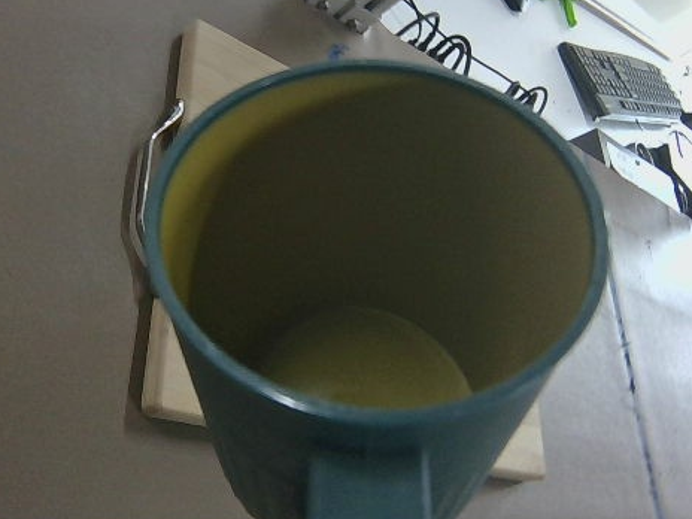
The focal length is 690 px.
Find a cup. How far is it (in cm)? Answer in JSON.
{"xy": [406, 348], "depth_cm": 17.7}
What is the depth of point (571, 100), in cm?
110.3
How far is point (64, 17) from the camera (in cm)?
38.6
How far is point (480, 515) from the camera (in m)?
0.469
